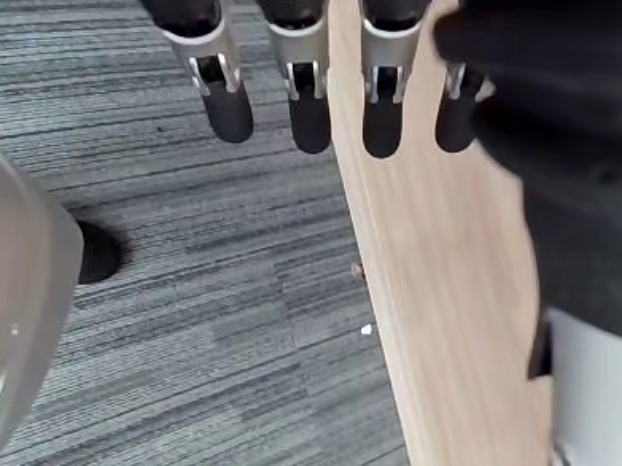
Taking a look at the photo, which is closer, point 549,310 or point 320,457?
point 549,310

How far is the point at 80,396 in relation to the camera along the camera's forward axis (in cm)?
53.8

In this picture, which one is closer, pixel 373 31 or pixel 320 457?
pixel 373 31

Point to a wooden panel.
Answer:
(430,317)

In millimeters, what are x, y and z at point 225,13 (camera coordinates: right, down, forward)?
(-21, -55, 124)

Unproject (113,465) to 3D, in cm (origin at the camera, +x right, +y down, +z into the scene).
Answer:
(-20.7, 24.8, 54.4)

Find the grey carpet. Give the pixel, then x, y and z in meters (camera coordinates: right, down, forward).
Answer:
[206, 283], at (-0.119, 0.059, 0.580)

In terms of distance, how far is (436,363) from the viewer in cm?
59.5

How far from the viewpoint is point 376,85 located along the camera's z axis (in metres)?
0.148

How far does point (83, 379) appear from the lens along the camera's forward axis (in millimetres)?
540

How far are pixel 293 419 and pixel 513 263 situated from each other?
35.2 centimetres

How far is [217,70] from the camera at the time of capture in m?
0.140

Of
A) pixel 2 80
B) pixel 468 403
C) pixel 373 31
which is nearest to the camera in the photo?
pixel 373 31

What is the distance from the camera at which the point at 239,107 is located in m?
0.162

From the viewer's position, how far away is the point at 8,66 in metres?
0.534

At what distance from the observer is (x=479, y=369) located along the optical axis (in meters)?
0.610

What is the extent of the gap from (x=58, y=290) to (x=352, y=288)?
508 millimetres

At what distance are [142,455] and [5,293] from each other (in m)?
0.498

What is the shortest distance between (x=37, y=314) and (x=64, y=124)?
1.548 feet
